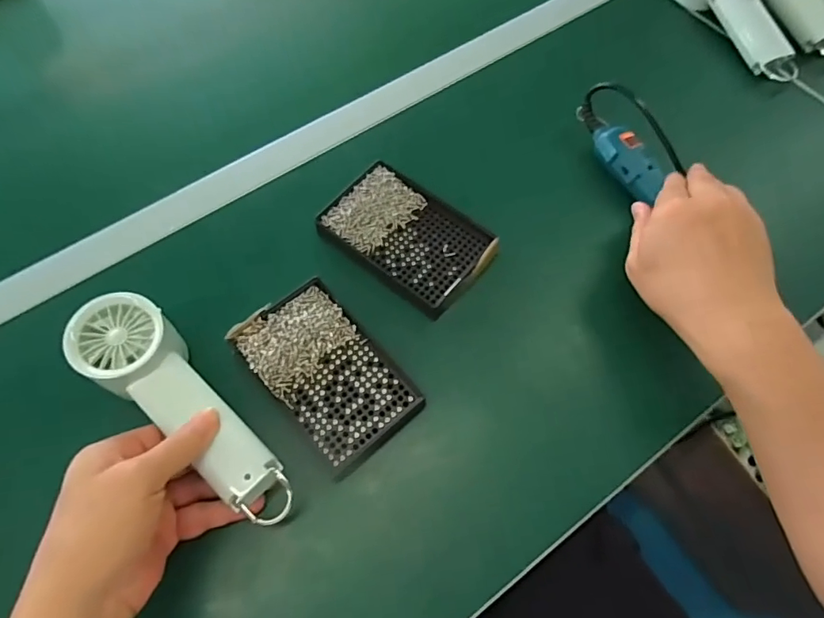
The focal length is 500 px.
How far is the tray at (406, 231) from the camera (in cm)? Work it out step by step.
Endpoints: (345, 188), (472, 284)
Real size ≈ 13.8 cm
Apparent size = sqrt((472 - 345)^2 + (284 - 188)^2) = 159 px
Distance from the camera = focal length * real size / apparent size = 500 * 13.8 / 159 = 43.4 cm
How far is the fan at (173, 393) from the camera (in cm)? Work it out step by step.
Endpoints: (73, 314), (291, 508)
Real size ≈ 20.8 cm
Apparent size = sqrt((291 - 73)^2 + (508 - 314)^2) = 292 px
Distance from the camera = focal length * real size / apparent size = 500 * 20.8 / 292 = 35.6 cm
